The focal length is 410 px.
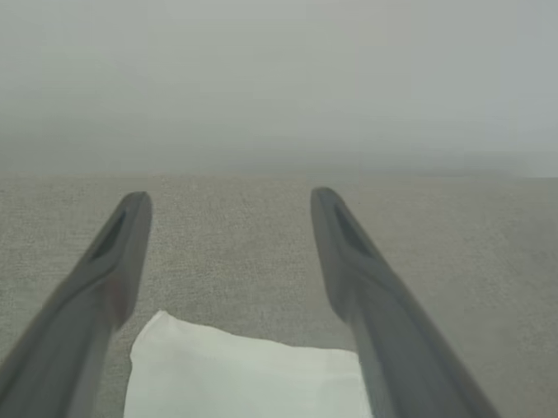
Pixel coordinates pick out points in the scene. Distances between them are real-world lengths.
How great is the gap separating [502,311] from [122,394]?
0.921 feet

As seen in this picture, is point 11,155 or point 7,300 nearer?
point 7,300

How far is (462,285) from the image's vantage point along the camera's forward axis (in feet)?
1.110

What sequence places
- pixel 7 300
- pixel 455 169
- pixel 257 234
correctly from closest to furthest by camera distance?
pixel 7 300
pixel 257 234
pixel 455 169

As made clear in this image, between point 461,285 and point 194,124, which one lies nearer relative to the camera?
point 461,285

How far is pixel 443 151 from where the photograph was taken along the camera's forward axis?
0.617 m

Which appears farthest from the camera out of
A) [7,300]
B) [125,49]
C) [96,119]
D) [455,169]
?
[455,169]

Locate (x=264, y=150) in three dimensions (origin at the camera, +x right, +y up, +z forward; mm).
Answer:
(-18, 78, 522)

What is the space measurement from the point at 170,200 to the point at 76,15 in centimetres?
19.2

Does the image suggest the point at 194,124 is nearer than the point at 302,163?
Yes

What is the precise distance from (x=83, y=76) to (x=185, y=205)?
0.623ft

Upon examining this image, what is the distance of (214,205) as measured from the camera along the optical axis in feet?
1.057

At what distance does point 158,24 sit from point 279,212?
0.687 ft

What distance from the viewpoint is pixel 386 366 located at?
0.070m

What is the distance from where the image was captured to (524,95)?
1.817 feet

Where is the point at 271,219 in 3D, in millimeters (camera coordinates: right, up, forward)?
(-6, -7, 328)

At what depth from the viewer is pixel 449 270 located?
0.346 m

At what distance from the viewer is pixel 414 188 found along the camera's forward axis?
1.359 ft

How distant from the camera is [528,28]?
46.3 cm

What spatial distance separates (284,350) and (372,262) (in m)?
0.188

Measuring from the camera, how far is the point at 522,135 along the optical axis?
2.066 ft

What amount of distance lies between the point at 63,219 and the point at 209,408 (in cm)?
15.7

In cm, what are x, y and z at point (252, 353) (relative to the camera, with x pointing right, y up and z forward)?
(-1.6, -8.5, 24.9)
